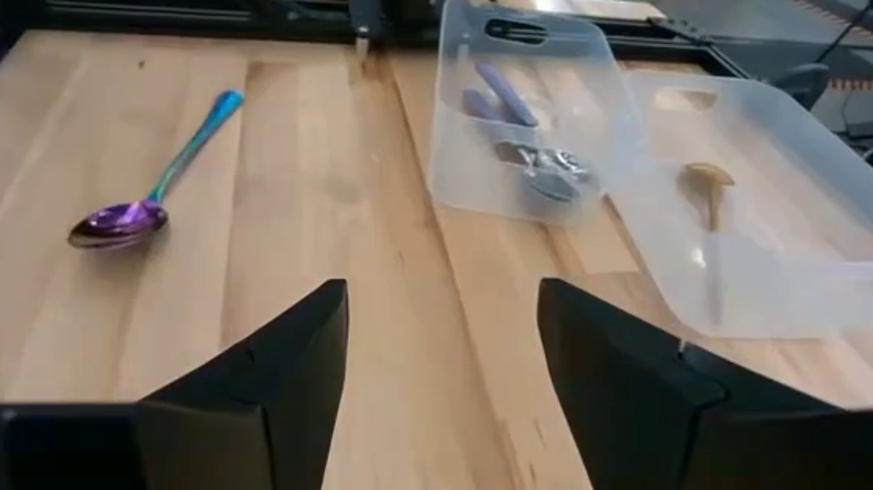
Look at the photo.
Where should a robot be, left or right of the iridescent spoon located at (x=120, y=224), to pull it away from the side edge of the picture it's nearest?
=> Right
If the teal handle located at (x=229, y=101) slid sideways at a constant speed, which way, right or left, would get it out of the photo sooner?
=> Left
